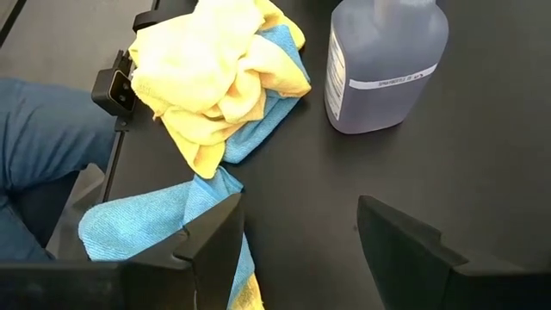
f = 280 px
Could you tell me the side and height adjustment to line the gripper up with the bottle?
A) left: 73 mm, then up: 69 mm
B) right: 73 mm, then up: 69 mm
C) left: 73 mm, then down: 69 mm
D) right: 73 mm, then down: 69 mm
B)
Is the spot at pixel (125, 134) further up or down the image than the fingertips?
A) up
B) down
A)
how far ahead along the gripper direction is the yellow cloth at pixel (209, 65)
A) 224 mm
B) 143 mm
A)
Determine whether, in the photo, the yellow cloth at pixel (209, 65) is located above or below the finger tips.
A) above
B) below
A)
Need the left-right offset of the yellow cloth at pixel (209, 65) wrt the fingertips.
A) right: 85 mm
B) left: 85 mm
B)
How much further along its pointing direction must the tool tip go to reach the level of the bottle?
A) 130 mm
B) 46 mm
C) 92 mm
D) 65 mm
A)
